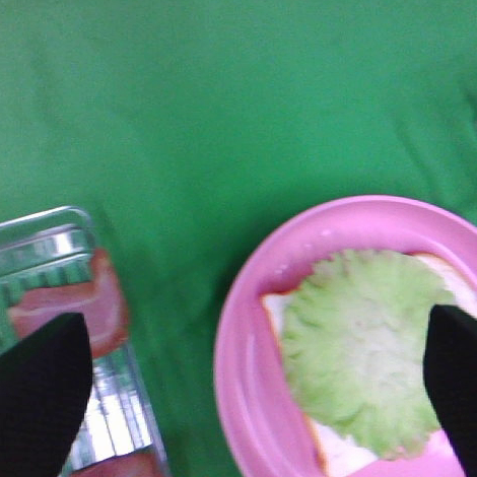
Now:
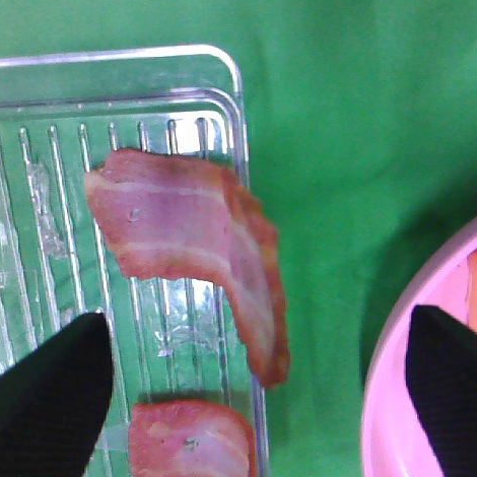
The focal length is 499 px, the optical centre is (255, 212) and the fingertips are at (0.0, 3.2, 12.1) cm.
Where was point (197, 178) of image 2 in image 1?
[82, 293]
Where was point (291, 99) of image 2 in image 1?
[130, 237]
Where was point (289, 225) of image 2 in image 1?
[148, 312]
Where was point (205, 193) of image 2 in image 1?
[89, 300]
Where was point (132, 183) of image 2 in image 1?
[41, 308]
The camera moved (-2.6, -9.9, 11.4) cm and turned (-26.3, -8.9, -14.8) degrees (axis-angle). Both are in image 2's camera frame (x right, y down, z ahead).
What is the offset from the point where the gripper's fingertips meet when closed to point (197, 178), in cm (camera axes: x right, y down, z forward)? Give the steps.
In image 1: (82, 293)
Lens distortion: small
With the camera's turn undone = (82, 293) rotated by (26.3, 8.9, 14.8) degrees = (174, 24)
Shift in y = 24 − 178 = -154 px
Pixels from centre = 24 − 212 = -188 px
Depth = (focal length × move down − pixels from centre × move ahead) / shift = (499 × (-9.9) − (-188) × 11.4) / (-154) = (-4940.1 − (-2143.2)) / (-154) = -2796.9 / (-154) = 18.2 cm
Right of the camera = (x − centre x) × depth / focal length = (197 − 255) × 18.2 / 499 = -2.1 cm
Down from the camera = (y − centre y) × depth / focal length = (178 − 212) × 18.2 / 499 = -1.2 cm
Offset = (right, down, depth) − fingertips = (-2.1, -1.2, 18.2) − (0.0, 3.2, 12.1) = (-2.1, -4.4, 6.1) cm
Between the fingers? no
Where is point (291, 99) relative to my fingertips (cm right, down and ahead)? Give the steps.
In image 1: (130, 237)
Lens distortion: small
With the camera's turn undone = (130, 237) rotated by (26.3, 8.9, 14.8) degrees = (231, -26)
Shift in y = -26 − 99 = -125 px
Pixels from centre = -26 − 212 = -238 px
Depth = (focal length × move down − pixels from centre × move ahead) / shift = (499 × (-9.9) − (-238) × 11.4) / (-125) = (-4940.1 − (-2713.2)) / (-125) = -2226.9 / (-125) = 17.8 cm
Right of the camera = (x − centre x) × depth / focal length = (291 − 255) × 17.8 / 499 = 1.3 cm
Down from the camera = (y − centre y) × depth / focal length = (99 − 212) × 17.8 / 499 = -4.0 cm
Offset = (right, down, depth) − fingertips = (1.3, -4.0, 17.8) − (0.0, 3.2, 12.1) = (1.3, -7.2, 5.7) cm
Between the fingers? no
